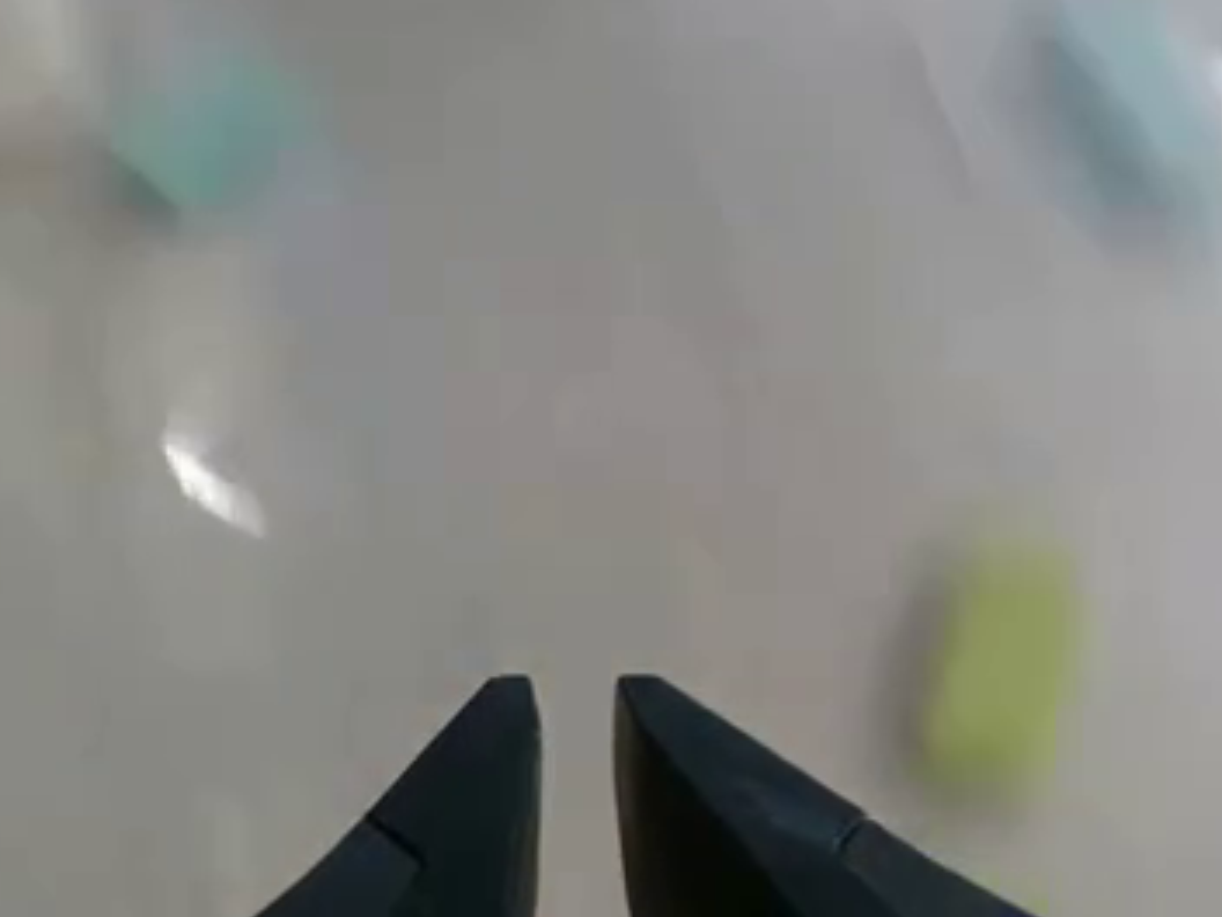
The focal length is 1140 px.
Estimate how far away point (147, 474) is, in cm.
31.2
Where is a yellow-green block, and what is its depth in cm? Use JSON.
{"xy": [1005, 661], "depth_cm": 27.6}
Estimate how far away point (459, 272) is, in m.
0.34
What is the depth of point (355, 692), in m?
0.28
